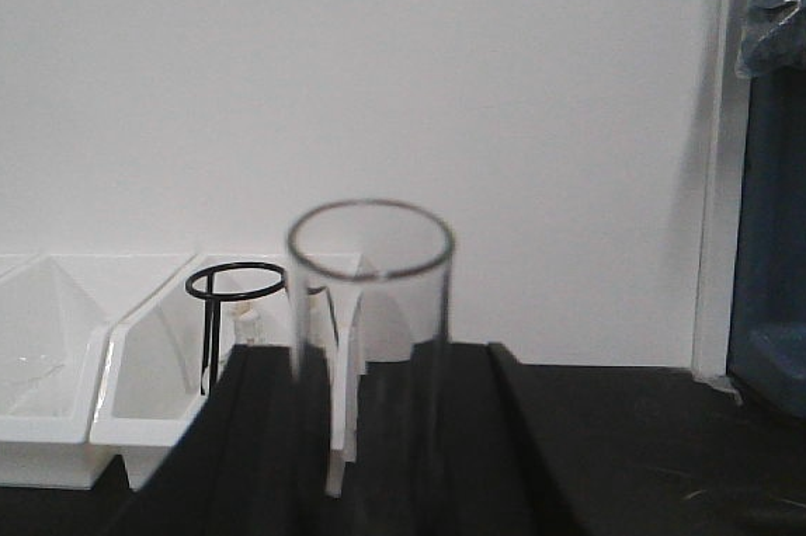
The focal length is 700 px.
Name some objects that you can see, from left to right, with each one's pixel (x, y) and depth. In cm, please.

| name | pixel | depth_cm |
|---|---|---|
| white plastic bin | [150, 393] | 53.4 |
| black ring stand | [212, 300] | 51.6 |

